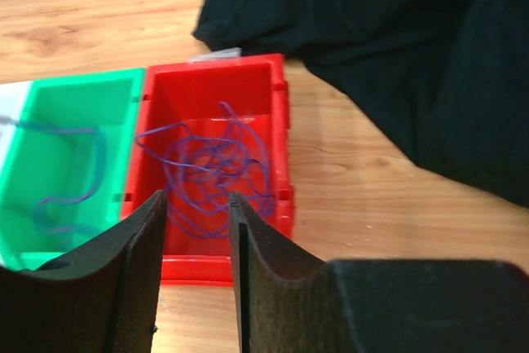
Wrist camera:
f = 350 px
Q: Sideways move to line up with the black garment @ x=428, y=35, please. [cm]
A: right by 20.4 cm
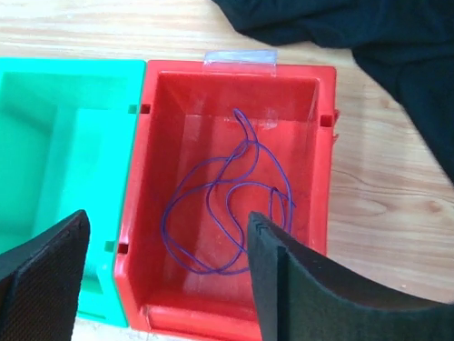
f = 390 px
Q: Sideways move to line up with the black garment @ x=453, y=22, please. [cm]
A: right by 17.6 cm
